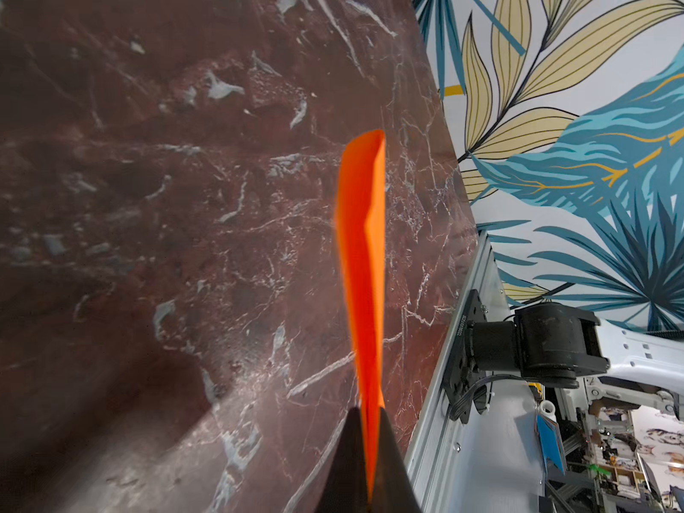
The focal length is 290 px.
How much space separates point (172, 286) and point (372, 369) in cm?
11.3

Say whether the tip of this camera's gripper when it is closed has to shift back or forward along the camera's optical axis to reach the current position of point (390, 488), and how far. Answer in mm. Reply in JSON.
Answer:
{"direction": "back", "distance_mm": 34}

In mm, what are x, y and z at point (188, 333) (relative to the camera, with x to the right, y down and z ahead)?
(-72, 34, 142)

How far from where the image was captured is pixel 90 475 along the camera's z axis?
0.111 meters

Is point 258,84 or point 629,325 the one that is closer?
point 258,84

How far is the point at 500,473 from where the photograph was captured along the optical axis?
1.444ft

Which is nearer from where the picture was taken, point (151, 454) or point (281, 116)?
point (151, 454)

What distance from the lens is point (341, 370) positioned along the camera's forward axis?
0.214 meters

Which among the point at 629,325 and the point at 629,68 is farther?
the point at 629,325

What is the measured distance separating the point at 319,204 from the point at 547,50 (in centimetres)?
52.2

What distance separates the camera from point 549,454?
2.167 feet

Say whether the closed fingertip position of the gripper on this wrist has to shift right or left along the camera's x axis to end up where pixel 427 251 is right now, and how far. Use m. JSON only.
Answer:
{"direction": "right", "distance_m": 0.105}

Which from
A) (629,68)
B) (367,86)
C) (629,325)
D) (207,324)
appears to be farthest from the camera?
(629,325)

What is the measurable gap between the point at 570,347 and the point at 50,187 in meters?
0.426

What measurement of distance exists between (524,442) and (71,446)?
0.742 m

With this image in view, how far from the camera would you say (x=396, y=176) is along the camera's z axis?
332 millimetres

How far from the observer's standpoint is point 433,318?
0.348 meters

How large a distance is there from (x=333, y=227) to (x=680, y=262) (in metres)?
0.683

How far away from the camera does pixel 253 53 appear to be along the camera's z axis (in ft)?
0.652

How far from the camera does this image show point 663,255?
48.7cm

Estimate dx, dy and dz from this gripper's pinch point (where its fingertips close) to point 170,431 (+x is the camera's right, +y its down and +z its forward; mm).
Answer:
(-82, 21, 35)

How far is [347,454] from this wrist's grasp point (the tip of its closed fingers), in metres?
0.025

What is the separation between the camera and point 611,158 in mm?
468

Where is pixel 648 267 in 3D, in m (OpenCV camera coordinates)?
(0.598, 0.021, 0.508)

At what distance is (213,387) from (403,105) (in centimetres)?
37.6

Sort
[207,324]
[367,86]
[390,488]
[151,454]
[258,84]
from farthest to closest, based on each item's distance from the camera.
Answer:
[367,86] > [258,84] > [207,324] > [151,454] > [390,488]

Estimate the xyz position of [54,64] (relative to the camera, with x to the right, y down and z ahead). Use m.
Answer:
(-0.112, -0.070, 0.122)
